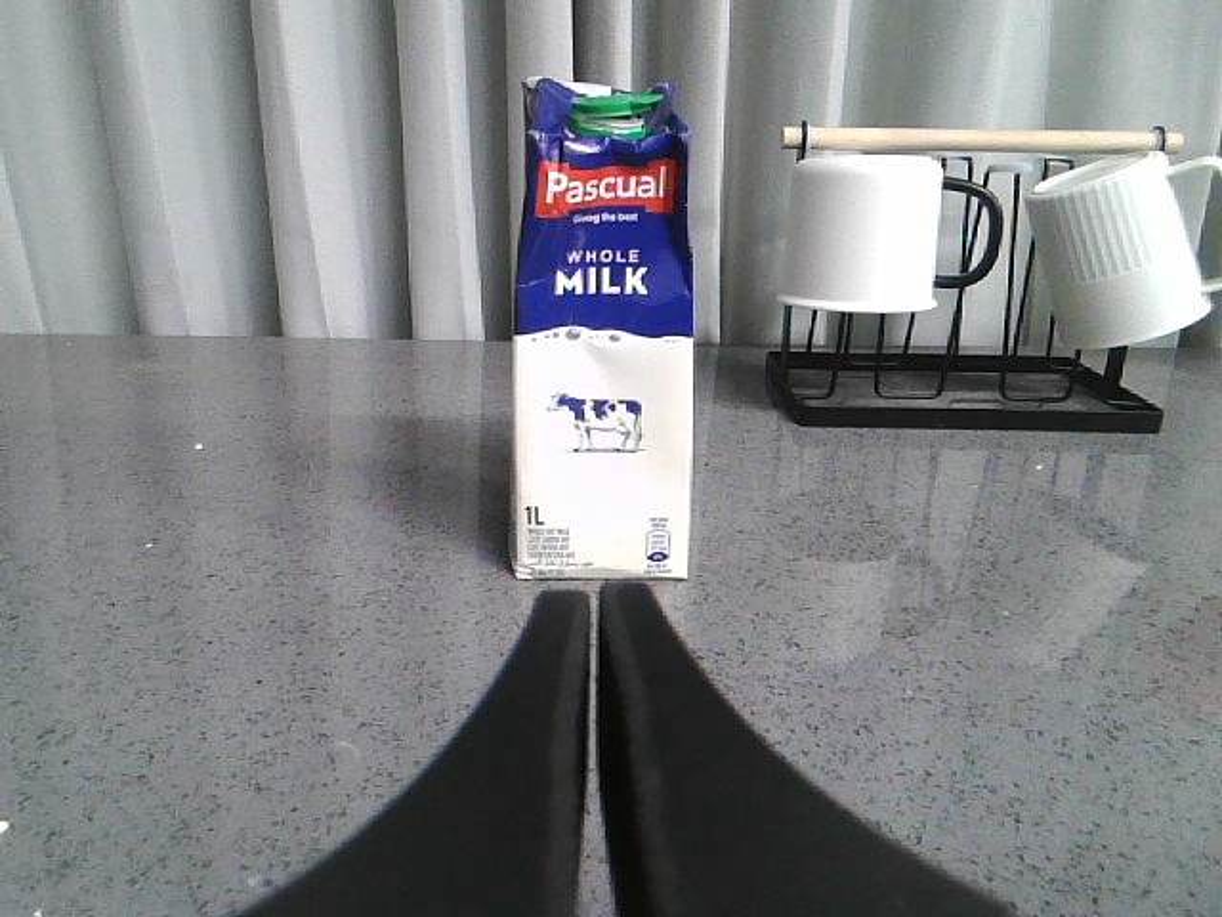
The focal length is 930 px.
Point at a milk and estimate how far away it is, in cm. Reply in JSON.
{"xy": [602, 344], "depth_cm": 37.2}
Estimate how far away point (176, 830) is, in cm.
26.7
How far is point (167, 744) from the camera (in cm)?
30.2
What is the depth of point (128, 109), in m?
0.713
